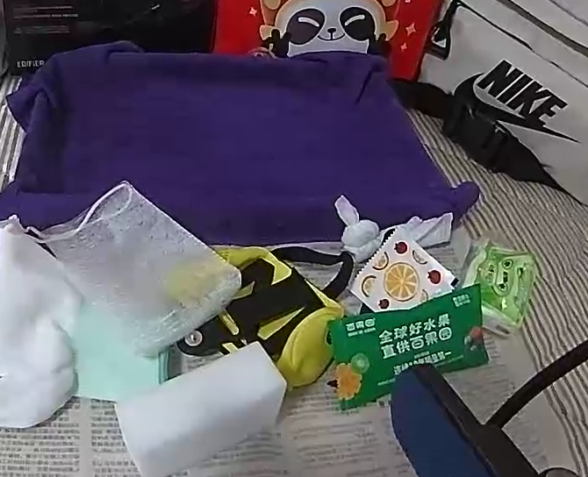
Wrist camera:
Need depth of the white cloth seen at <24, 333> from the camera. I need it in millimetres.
around 266 millimetres
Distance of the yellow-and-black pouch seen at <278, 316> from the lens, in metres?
around 0.328 metres
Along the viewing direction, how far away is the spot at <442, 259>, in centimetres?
around 42.2 centimetres
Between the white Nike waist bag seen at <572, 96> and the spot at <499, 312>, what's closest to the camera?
the spot at <499, 312>
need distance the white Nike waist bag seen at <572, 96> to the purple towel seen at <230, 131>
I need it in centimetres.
around 34.7 centimetres
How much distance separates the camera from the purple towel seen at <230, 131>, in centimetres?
around 47.4 centimetres
